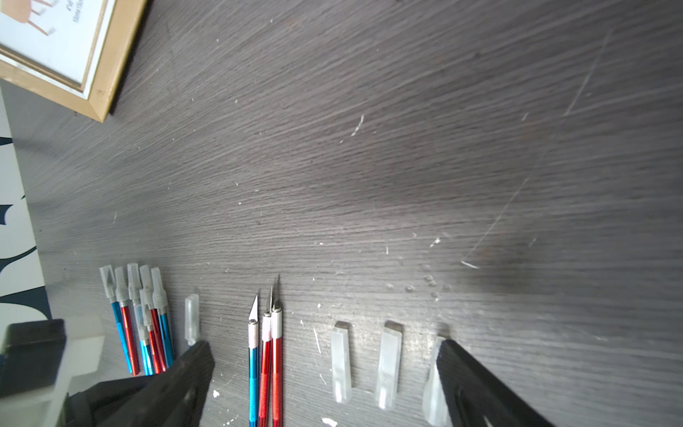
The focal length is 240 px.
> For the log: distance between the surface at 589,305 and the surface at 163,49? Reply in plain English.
From the surface at 589,305 to the surface at 163,49 it is 33.5 centimetres.
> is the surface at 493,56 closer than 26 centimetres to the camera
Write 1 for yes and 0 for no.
1
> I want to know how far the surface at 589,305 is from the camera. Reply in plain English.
In this image, the depth of the surface at 589,305 is roughly 9.7 centimetres.
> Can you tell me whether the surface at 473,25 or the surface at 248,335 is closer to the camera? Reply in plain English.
When the surface at 473,25 and the surface at 248,335 are compared by distance to the camera, the closer is the surface at 473,25.
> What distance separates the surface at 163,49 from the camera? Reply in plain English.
The distance between the camera and the surface at 163,49 comes out to 21.8 centimetres.
